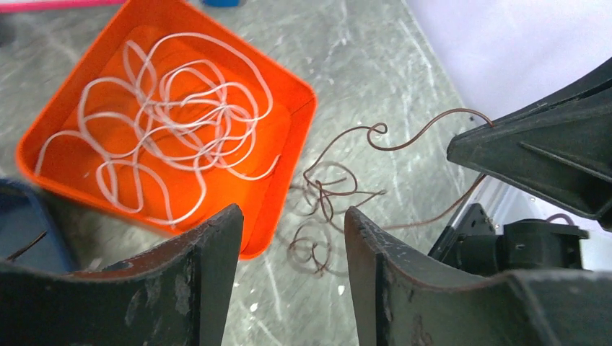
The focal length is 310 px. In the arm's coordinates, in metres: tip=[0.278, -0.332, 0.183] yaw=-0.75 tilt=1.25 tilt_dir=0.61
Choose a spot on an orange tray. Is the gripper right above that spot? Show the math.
Orange tray: pixel (147, 19)
Where the gripper would land: (203, 239)
Offset right in the image ≈ -0.079 m
Offset up in the image ≈ 0.195 m
Image right, in the arm's axes = (cos(yaw), sin(yaw)) = (cos(-0.75), sin(-0.75)) = (0.732, -0.682)
Image up, in the arm's axes = (-sin(yaw), cos(yaw)) = (0.682, 0.732)
Move = offset right × image right + offset up × image up = -0.079 × (0.732, -0.682) + 0.195 × (0.682, 0.732) = (0.075, 0.197) m
Goal = tip + move = (0.278, -0.332) + (0.075, 0.197) = (0.353, -0.135) m
Distance to move = √(0.075² + 0.197²) = 0.211 m
Lined up (within 0.02 m)? 0.211 ≥ 0.02, so no
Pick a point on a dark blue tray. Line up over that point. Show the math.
Dark blue tray: pixel (26, 220)
Where the gripper would land: (203, 239)
Offset right in the image ≈ -0.130 m
Offset up in the image ≈ 0.006 m
Image right, in the arm's axes = (cos(yaw), sin(yaw)) = (cos(-0.75), sin(-0.75)) = (0.732, -0.682)
Image up, in the arm's axes = (-sin(yaw), cos(yaw)) = (0.682, 0.732)
Move = offset right × image right + offset up × image up = -0.130 × (0.732, -0.682) + 0.006 × (0.682, 0.732) = (-0.091, 0.093) m
Goal = tip + move = (0.278, -0.332) + (-0.091, 0.093) = (0.187, -0.239) m
Distance to move = √((-0.091)² + 0.093²) = 0.130 m
Lined up before moving (within 0.02 m)? 0.130 ≥ 0.02, so no
